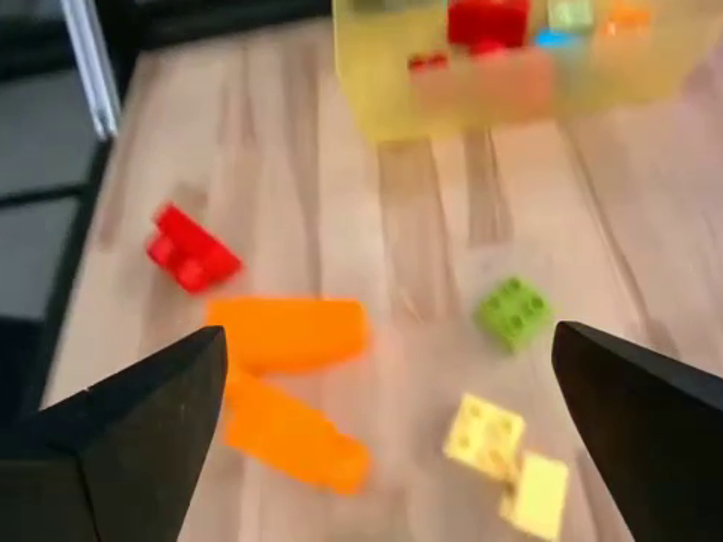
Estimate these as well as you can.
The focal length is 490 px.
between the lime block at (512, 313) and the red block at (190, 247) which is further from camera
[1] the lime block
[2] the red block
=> 2
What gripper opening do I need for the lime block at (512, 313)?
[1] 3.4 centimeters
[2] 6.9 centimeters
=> 1
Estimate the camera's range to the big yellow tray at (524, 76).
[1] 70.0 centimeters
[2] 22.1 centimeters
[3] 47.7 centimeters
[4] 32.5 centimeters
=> 4
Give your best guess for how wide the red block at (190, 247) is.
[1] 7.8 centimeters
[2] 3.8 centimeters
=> 2
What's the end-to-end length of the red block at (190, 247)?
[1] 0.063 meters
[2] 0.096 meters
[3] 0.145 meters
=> 1
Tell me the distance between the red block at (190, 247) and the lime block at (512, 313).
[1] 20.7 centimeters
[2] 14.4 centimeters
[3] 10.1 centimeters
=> 1
